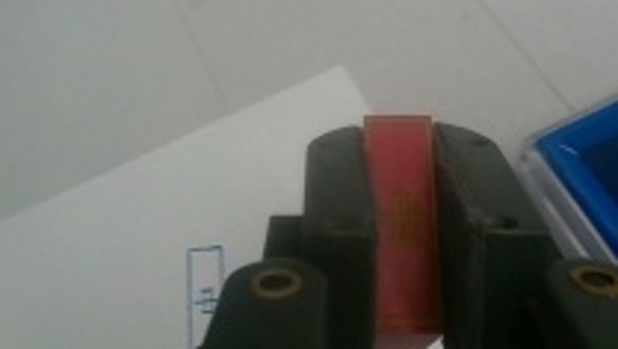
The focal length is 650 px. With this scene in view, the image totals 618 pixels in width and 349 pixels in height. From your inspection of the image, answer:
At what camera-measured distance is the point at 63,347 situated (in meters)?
0.178

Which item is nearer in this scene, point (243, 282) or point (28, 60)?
point (243, 282)

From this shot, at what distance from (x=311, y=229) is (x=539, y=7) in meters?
0.161

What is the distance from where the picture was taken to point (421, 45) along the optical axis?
206mm

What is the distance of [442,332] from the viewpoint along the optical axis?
88 millimetres

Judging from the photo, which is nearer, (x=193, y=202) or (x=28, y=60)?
(x=193, y=202)

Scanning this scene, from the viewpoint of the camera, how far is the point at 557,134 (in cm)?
16.6

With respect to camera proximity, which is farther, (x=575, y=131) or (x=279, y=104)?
(x=279, y=104)

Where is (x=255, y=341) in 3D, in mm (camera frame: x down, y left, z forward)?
(16, 5, 63)

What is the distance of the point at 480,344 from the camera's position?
7.7 centimetres

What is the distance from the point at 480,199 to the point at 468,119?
11.5 centimetres

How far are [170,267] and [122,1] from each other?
0.104 metres

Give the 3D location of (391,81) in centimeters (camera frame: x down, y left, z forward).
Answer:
(-3.0, -2.6, 20.2)

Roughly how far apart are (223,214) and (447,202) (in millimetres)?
110

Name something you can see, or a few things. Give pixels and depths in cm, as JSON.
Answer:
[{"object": "red stamp", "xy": [400, 235], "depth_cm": 9.4}]

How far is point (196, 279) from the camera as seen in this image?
181 millimetres

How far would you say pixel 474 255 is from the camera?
7.6 centimetres

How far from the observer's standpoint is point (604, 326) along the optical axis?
0.205 feet
